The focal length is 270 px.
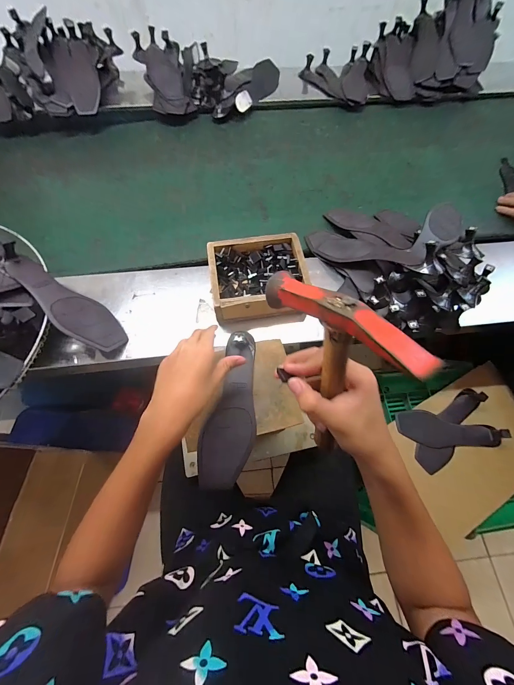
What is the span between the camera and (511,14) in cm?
147.5

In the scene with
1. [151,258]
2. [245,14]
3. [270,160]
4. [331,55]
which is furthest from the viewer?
[331,55]

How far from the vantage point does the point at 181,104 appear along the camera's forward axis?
777 millimetres

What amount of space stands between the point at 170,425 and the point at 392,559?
31.2cm

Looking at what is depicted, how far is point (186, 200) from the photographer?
678 mm

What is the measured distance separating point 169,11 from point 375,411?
6.340 ft

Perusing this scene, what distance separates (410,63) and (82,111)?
986 mm

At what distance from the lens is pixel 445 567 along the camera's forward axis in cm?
29.3

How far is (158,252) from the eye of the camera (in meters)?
0.618

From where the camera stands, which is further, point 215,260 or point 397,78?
point 397,78

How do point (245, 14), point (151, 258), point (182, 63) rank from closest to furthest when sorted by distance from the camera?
point (151, 258), point (182, 63), point (245, 14)

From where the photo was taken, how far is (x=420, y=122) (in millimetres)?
791

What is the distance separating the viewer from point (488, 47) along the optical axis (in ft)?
2.640

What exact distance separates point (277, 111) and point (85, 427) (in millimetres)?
1234

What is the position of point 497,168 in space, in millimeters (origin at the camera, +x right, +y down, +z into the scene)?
(653, -474, 735)

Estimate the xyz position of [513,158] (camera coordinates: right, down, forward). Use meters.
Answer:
(0.716, -0.512, 0.754)

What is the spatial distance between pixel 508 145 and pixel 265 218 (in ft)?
2.530

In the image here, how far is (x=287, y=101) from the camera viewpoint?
80.3 centimetres

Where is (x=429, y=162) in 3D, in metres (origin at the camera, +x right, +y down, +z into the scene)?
(0.474, -0.495, 0.741)

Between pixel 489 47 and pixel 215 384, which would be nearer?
pixel 215 384

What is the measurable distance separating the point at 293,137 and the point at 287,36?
1110 mm

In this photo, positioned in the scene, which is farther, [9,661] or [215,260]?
[215,260]

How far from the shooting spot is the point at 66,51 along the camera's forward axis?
0.746 meters
